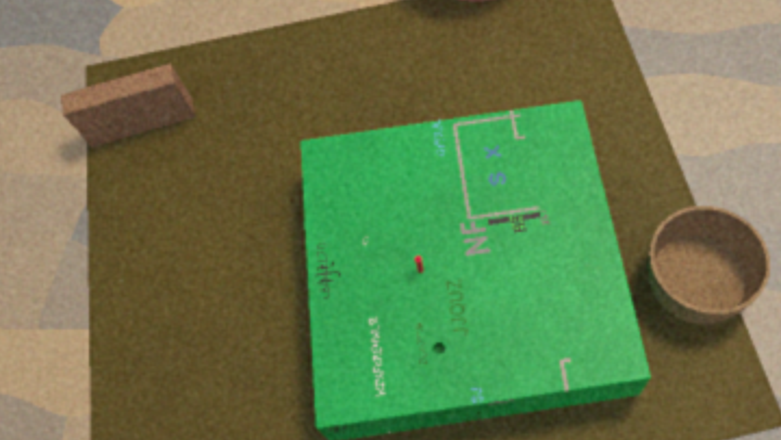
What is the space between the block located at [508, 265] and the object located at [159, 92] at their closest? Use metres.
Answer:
0.10
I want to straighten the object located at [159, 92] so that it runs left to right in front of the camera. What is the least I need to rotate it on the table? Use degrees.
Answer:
16
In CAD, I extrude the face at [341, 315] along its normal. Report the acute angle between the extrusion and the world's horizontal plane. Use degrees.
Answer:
90
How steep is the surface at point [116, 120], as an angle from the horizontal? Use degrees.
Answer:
90
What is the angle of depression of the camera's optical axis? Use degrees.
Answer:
62
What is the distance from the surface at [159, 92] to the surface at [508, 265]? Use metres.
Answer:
0.27
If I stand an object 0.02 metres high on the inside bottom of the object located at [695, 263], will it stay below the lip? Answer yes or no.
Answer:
Yes
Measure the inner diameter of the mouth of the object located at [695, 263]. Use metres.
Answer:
0.07
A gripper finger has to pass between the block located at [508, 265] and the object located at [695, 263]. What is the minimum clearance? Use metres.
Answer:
0.02
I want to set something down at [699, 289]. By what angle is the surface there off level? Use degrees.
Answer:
0
